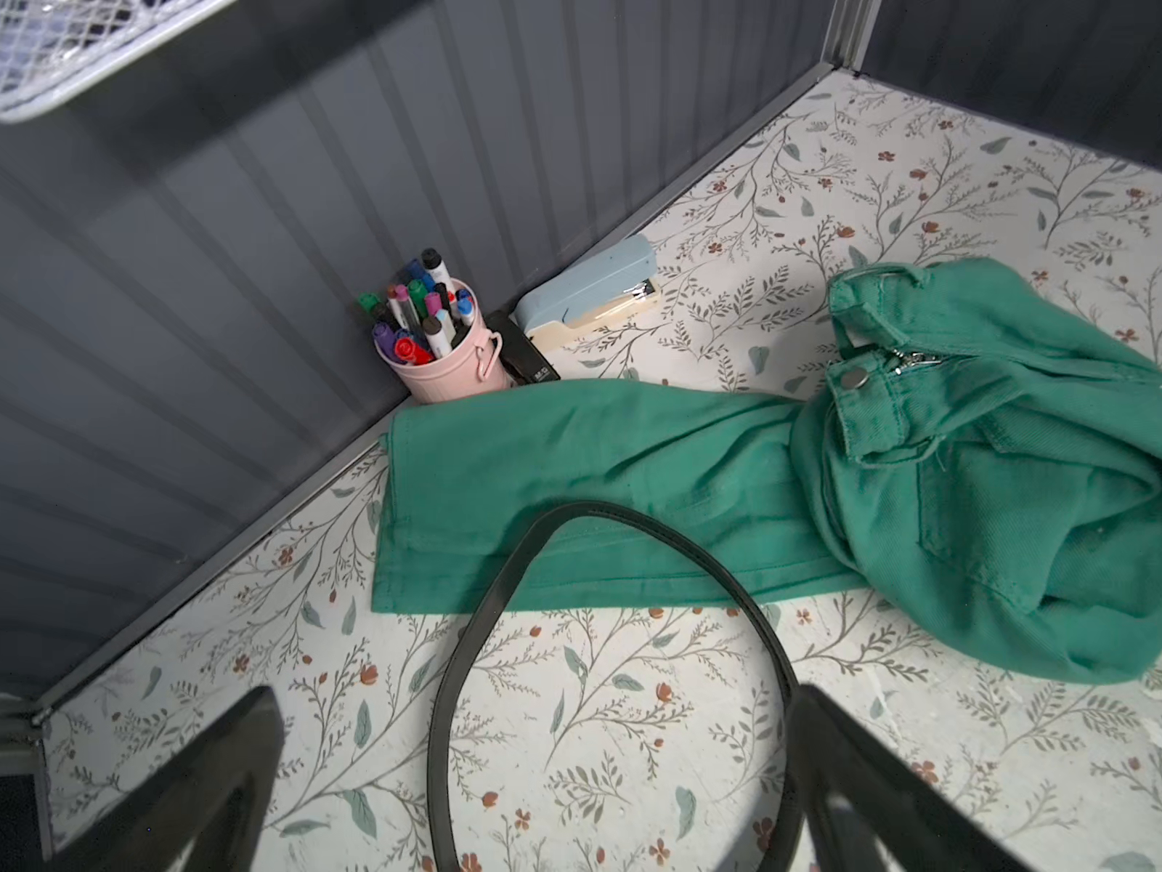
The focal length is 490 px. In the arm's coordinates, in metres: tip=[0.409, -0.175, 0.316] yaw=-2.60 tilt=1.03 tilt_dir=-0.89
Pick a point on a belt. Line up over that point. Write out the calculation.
Belt: at (592, 510)
Going straight down, the gripper lands at: (625, 739)
Error right in the image ≈ -0.009 m
Error up in the image ≈ 0.155 m
Image right, in the arm's axes = (cos(yaw), sin(yaw)) = (cos(-2.60), sin(-2.60)) = (-0.857, -0.516)
Image up, in the arm's axes = (-sin(yaw), cos(yaw)) = (0.516, -0.857)
Move = error right · image right + error up · image up = -0.009 · (-0.857, -0.516) + 0.155 · (0.516, -0.857) = (0.088, -0.128) m
New position = tip + move = (0.409, -0.175) + (0.088, -0.128) = (0.497, -0.303) m
Length of the move = √(0.088² + (-0.128)²) = 0.155 m
Lined up to begin with (within 0.02 m)? 0.155 ≥ 0.02, so no
